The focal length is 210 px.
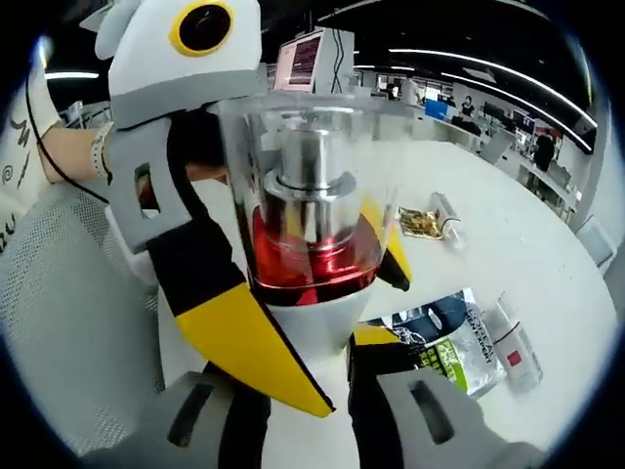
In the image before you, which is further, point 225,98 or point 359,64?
point 359,64

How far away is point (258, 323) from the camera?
4.6cm

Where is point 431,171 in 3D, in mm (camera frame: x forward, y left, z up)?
(446, -312, 163)

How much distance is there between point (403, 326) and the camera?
6.28 inches

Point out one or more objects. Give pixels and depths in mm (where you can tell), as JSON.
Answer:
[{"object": "printed packet", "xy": [451, 342], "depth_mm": 137}, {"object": "white tube", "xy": [515, 342]}]

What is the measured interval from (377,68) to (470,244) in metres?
5.589

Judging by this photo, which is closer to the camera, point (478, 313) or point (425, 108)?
point (478, 313)

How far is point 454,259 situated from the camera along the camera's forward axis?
0.221 m

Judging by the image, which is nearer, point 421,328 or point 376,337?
point 376,337

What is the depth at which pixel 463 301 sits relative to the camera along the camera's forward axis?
17.2 centimetres

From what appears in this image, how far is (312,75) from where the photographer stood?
0.459 meters

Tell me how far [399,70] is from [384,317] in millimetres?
5741

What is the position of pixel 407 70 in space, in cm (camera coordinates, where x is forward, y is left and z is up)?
(344.4, -242.1, 404.0)

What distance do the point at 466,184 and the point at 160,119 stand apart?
1.949 ft

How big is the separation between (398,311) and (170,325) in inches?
8.71

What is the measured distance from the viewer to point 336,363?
0.139 meters

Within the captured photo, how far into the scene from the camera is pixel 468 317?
15.5cm

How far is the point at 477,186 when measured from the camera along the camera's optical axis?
16.23 inches
